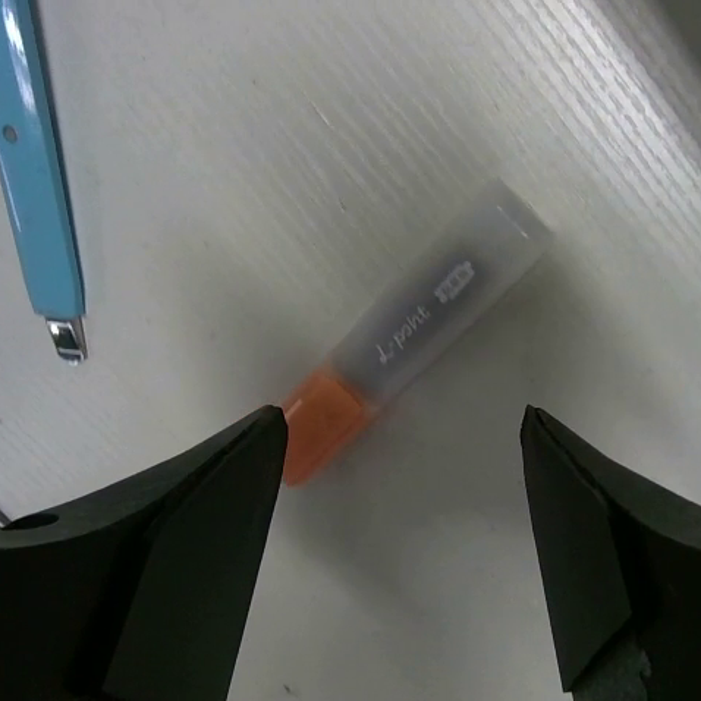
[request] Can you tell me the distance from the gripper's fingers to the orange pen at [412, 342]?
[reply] It's 0.026 m.
